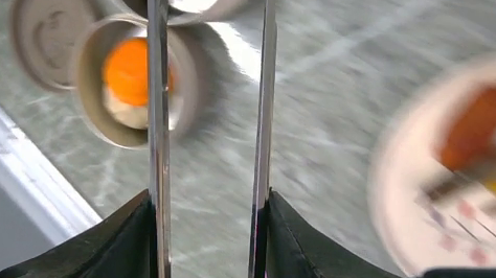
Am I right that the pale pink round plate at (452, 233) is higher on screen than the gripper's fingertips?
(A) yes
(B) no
(B)
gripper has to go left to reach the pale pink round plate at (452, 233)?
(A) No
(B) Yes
(A)
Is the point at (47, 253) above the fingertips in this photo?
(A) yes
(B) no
(B)
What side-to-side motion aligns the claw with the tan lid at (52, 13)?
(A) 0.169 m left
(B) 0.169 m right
(A)
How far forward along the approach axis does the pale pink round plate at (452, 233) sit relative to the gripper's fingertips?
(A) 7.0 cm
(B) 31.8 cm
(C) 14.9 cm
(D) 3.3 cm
(A)
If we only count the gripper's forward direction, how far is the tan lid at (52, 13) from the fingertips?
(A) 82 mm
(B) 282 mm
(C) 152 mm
(B)
